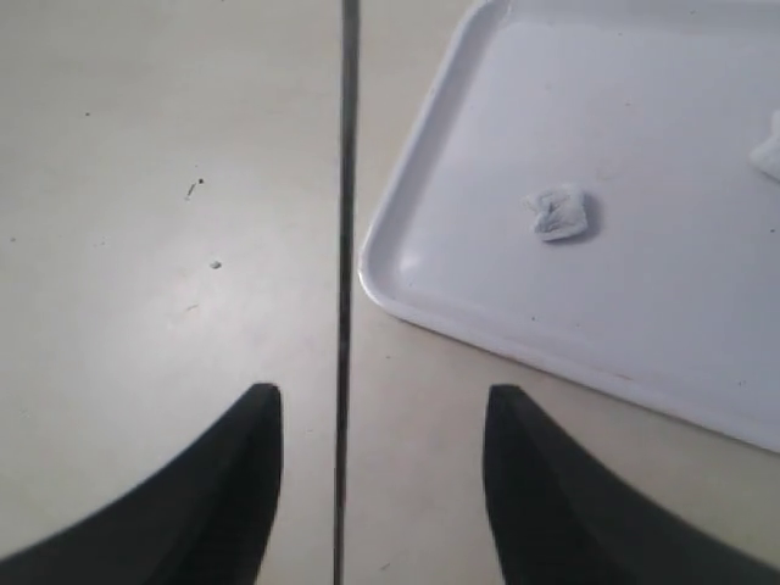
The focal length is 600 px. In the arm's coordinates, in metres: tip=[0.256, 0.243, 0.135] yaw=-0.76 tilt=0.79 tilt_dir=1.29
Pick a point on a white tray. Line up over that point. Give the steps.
White tray: at (640, 102)
Spot straight below the gripper: (531, 451)
Error right in the picture ≈ 0.059 m
Error up in the picture ≈ 0.158 m
Picture right, in the arm's axes = (cos(yaw), sin(yaw)) = (cos(-0.76), sin(-0.76)) = (0.725, -0.689)
Picture up, in the arm's axes = (-sin(yaw), cos(yaw)) = (0.689, 0.725)
Move = error right × picture right + error up × picture up = 0.059 × (0.725, -0.689) + 0.158 × (0.689, 0.725) = (0.152, 0.074) m
New position = tip + move = (0.256, 0.243) + (0.152, 0.074) = (0.408, 0.317) m
Distance to move = √(0.152² + 0.074²) = 0.169 m
Already lined up (within 0.02 m)? 0.169 ≥ 0.02, so no
